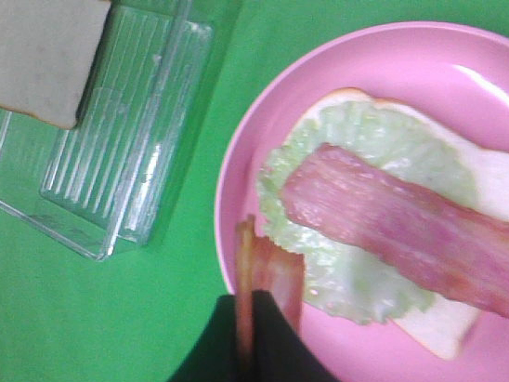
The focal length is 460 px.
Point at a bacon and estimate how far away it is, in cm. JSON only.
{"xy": [469, 256], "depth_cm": 22.4}
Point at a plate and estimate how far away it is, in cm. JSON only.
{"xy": [466, 76], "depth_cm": 25.0}
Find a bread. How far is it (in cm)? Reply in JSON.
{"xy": [15, 55], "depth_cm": 31.8}
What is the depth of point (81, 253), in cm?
29.6
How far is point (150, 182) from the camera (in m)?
0.345
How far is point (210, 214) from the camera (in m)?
0.324
